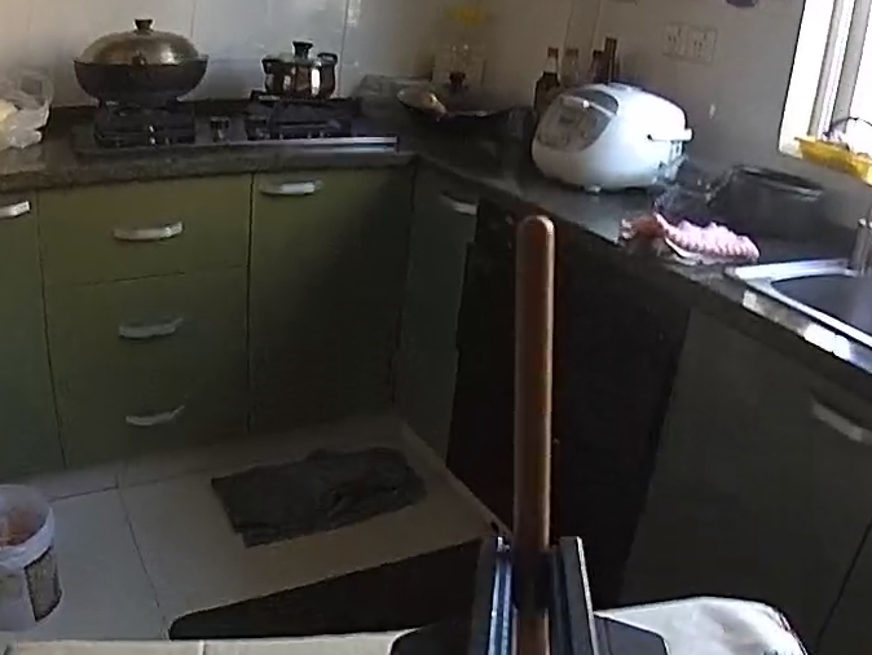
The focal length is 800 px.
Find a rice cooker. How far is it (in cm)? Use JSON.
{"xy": [599, 137], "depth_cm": 156.6}
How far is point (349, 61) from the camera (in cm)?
216.0
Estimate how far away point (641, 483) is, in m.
1.358
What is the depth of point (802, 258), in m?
1.409
